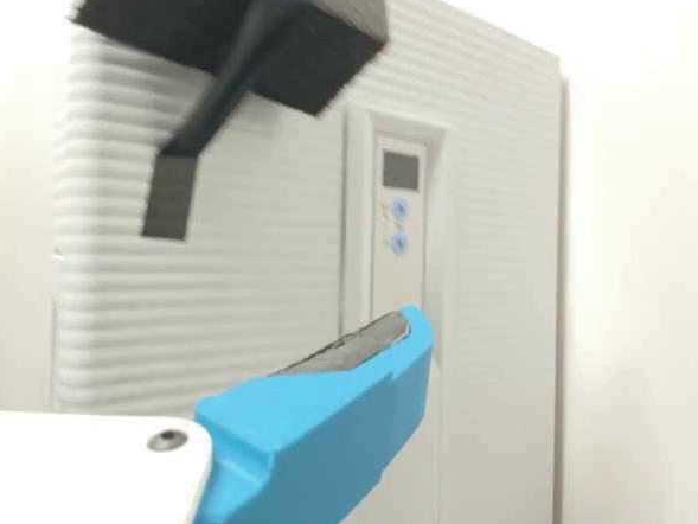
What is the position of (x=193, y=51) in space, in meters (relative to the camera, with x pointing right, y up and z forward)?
(-0.049, 0.067, 0.168)

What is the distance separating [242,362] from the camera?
7.69 inches

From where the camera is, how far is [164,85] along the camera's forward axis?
0.178 metres

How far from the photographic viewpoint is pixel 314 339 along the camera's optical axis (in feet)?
0.704

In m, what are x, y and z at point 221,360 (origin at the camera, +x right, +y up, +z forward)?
(-0.046, -0.035, 0.191)

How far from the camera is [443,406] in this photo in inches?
9.89

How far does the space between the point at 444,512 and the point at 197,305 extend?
0.510 ft

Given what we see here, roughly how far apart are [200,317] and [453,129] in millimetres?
148

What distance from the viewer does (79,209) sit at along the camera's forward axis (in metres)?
0.166

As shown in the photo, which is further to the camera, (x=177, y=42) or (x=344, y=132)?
(x=344, y=132)

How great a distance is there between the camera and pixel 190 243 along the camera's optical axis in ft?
0.605

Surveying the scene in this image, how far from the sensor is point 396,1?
0.785ft

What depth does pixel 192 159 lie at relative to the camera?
183mm

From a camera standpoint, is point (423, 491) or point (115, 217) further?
point (423, 491)

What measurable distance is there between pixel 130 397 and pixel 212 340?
3.2 centimetres

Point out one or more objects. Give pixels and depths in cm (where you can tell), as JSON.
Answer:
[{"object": "incubator", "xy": [219, 291], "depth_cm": 19.1}, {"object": "foam block", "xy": [171, 7]}]

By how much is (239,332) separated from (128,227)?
0.176 ft
